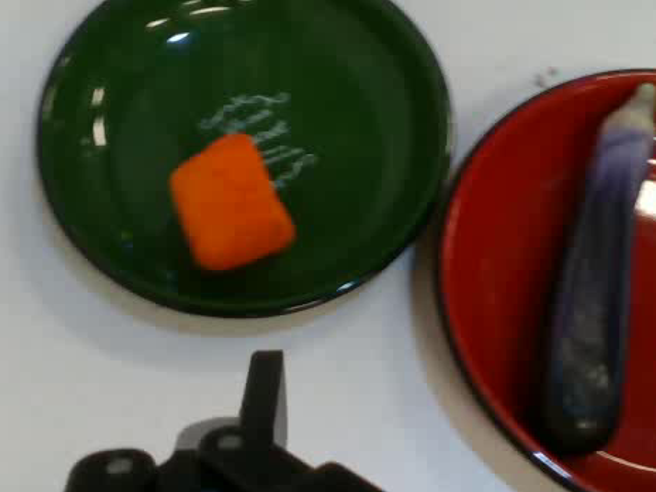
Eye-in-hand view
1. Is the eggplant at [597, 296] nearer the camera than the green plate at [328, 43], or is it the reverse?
eggplant
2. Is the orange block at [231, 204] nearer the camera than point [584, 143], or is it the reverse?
orange block at [231, 204]
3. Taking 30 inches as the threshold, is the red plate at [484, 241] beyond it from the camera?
No
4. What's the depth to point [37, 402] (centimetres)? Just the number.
43.0
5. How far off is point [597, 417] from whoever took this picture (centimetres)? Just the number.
40.4
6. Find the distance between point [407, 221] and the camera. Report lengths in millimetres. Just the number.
447
